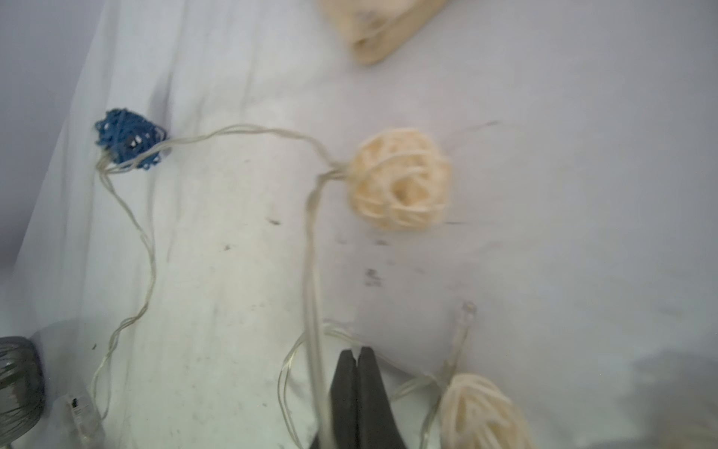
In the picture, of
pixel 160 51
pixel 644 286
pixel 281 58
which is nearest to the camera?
pixel 644 286

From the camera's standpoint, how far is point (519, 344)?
79mm

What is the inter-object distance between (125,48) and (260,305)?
206mm

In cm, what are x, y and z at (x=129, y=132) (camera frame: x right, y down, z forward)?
(-13.3, -4.8, 14.8)

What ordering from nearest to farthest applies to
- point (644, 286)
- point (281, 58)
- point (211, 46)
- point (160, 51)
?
point (644, 286) → point (281, 58) → point (211, 46) → point (160, 51)

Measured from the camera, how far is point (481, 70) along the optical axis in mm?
81

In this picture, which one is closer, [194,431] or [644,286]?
[644,286]

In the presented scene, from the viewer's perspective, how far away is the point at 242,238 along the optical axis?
0.133 metres

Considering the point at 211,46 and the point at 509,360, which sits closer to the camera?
the point at 509,360

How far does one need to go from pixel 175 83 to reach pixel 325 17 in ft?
0.366

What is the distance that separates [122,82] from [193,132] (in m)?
0.097

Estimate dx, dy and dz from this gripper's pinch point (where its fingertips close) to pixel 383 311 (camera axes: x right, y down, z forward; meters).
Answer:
(0.011, -0.017, 0.004)

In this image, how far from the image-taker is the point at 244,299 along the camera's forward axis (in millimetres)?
133

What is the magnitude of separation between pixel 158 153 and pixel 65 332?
0.754ft

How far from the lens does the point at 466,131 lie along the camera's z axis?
0.084 metres

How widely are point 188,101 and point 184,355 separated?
0.146m

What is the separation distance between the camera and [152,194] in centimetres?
17.1

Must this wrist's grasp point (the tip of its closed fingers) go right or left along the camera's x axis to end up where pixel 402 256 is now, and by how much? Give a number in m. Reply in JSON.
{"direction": "right", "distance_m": 0.018}

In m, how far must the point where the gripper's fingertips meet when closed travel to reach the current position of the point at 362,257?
0.037

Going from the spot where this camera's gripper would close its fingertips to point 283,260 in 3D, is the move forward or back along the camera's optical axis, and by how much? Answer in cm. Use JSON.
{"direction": "forward", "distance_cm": 2.6}

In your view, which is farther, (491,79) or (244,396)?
(244,396)

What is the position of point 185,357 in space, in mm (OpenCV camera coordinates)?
(-107, 81, 158)

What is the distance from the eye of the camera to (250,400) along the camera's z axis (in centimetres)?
13.3

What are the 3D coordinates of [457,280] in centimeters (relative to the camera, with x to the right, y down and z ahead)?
(3.5, 2.0, 8.7)

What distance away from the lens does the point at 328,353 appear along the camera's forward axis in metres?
0.109

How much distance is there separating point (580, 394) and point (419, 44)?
11.4 centimetres

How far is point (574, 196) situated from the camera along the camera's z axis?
0.236ft
